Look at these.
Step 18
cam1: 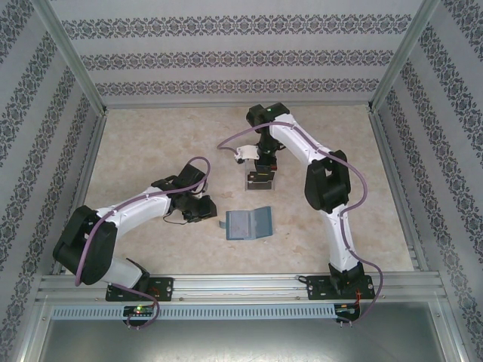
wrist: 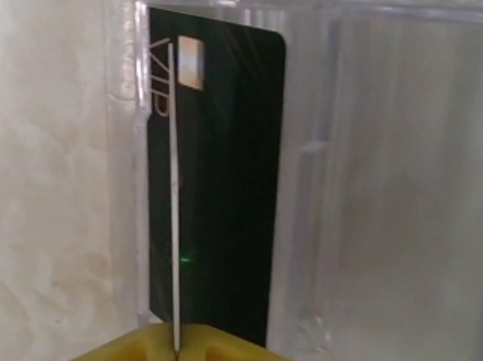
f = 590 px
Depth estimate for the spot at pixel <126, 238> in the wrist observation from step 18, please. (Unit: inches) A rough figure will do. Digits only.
7

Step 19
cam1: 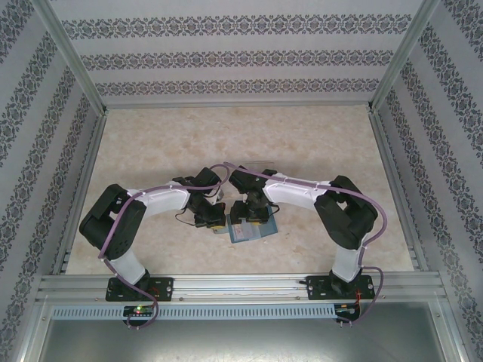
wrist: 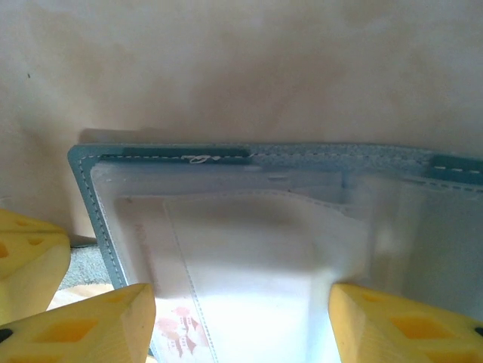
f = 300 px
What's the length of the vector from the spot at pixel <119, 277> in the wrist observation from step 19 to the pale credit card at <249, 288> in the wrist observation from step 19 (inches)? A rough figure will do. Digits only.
2

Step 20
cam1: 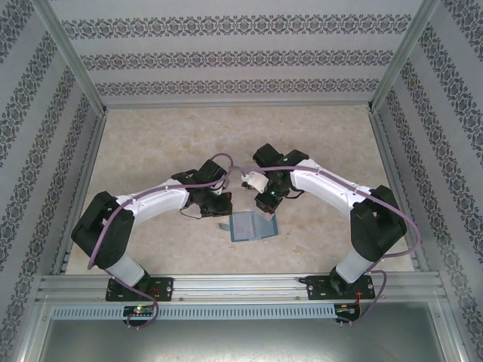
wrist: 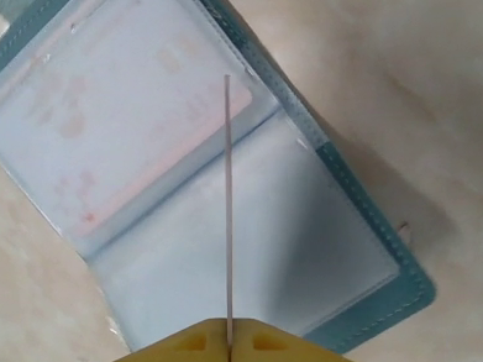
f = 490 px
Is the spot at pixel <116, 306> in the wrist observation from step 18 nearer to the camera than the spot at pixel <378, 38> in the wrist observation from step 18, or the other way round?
spot at pixel <378, 38> in the wrist observation from step 18

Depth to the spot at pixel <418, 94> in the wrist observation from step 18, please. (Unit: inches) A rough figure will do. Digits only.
6

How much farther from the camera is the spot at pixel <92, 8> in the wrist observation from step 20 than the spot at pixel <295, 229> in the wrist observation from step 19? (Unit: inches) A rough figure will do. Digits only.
3

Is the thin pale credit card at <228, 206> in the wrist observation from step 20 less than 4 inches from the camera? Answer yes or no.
no

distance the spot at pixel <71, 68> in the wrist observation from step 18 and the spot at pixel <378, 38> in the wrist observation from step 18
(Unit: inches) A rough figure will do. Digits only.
3

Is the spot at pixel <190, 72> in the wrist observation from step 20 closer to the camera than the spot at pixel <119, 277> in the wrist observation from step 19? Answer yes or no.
no

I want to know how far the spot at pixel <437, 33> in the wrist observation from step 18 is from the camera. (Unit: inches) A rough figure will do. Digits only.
6

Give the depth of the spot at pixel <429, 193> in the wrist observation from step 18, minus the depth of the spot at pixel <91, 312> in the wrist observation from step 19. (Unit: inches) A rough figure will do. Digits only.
4

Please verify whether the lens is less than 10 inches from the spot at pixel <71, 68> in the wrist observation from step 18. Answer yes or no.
yes

